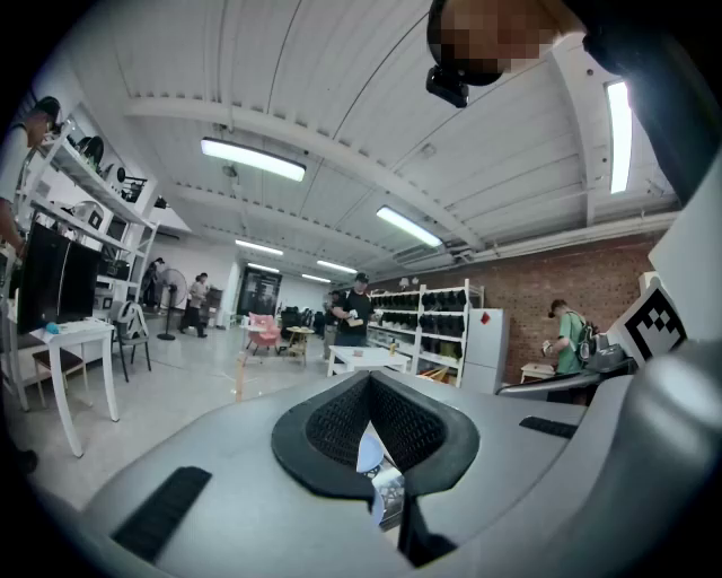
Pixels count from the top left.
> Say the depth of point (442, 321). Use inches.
111.6 inches.
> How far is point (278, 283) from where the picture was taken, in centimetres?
578.9 centimetres, roughly.
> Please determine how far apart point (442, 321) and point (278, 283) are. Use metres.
The distance is about 5.467 metres.
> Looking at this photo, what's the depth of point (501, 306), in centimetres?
Close to 255.6 centimetres.
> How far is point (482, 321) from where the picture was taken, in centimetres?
Somewhere near 229.4 centimetres.
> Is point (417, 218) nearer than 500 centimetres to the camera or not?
yes
